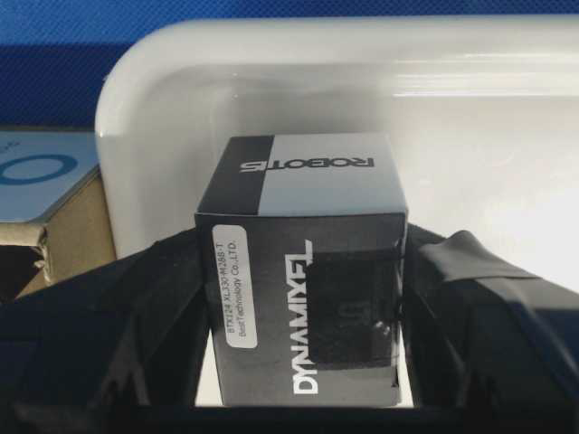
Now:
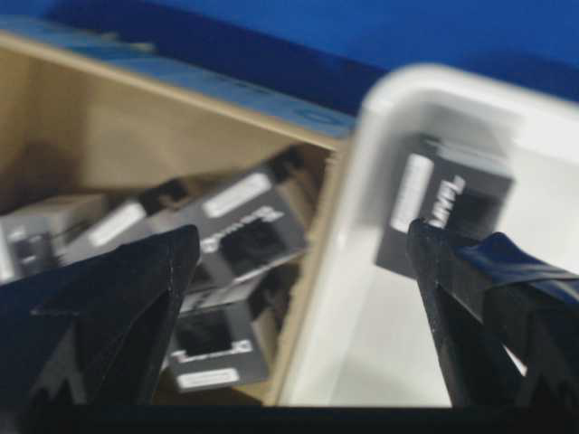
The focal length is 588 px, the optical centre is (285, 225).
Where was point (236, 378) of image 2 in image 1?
out of view
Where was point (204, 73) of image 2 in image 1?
out of view
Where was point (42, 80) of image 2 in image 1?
out of view
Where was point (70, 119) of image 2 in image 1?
out of view
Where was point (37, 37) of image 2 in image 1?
out of view
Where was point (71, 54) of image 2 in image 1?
out of view
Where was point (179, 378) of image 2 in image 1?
out of view
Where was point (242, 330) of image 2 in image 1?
out of view
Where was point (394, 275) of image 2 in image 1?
hidden
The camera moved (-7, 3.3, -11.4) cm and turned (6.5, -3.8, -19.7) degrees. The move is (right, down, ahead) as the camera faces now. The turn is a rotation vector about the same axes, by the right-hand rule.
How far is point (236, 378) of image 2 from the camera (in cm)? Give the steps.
Same point in image 1: out of view, so can't triangulate
Depth ≈ 31.9 cm
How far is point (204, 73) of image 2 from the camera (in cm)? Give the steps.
Same point in image 1: out of view, so can't triangulate
Depth ≈ 31.2 cm
